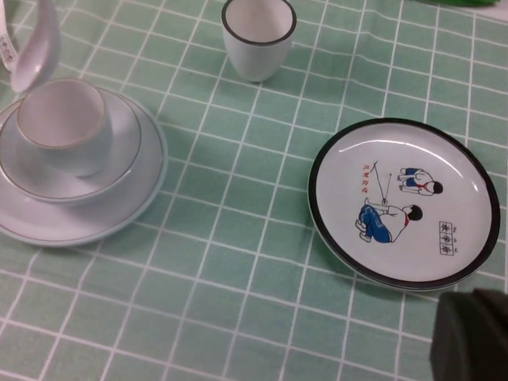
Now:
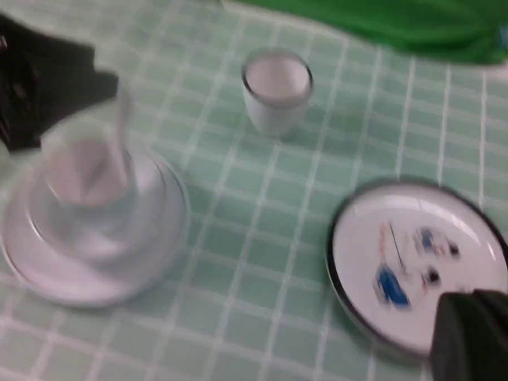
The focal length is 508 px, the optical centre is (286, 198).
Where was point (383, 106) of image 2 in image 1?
[369, 49]
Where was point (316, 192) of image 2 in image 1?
[298, 134]
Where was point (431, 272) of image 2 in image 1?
[415, 211]
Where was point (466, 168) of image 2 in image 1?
[453, 106]
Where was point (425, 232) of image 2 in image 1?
[409, 172]
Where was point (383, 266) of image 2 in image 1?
[366, 206]
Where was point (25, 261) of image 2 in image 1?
out of view
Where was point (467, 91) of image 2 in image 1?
[456, 31]
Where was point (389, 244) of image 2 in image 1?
[373, 185]
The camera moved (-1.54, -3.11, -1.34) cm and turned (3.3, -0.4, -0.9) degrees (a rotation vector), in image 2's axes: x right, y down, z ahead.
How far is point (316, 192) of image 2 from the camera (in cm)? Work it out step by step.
In image 1: (298, 134)
Lens distortion: small
Corrected for the turn = (298, 134) rotated by (-3.3, 0.4, 0.9) degrees = (302, 164)
Shift in y = 164 - 192 = -28 px
Pixels from centre = 164 - 198 = -34 px
Depth = (focal length * move down - pixels from centre * move ahead) / shift = (508 * (-3.11) - (-34) * (-1.34)) / (-28) = (-1579.88 - 45.56) / (-28) = -1625.44 / (-28) = 58.1 cm
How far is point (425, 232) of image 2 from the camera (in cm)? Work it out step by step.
In image 1: (409, 172)
Lens distortion: small
Corrected for the turn = (409, 172) rotated by (-3.3, 0.4, 0.9) degrees = (413, 203)
Shift in y = 203 - 232 = -29 px
Pixels from centre = 203 - 198 = 5 px
Depth = (focal length * move down - pixels from centre * move ahead) / shift = (508 * (-3.11) - 5 * (-1.34)) / (-29) = (-1579.88 - (-6.7)) / (-29) = -1573.18 / (-29) = 54.2 cm
